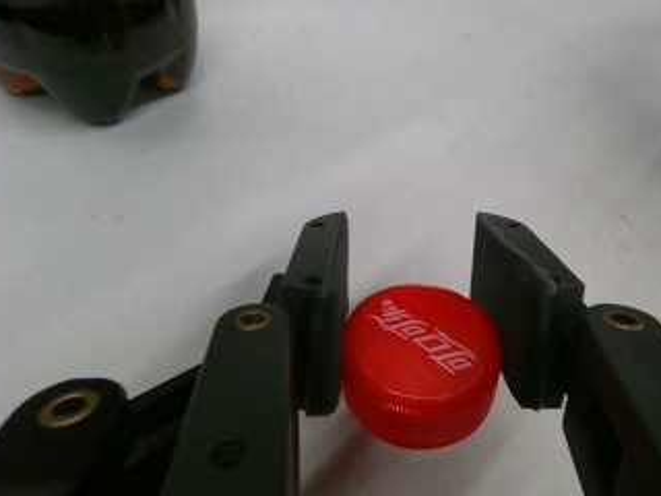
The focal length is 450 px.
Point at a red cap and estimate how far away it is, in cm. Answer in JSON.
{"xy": [420, 337], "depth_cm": 8.5}
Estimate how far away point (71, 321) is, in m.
0.104
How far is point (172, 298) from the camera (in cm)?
11.2
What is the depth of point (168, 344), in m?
0.106
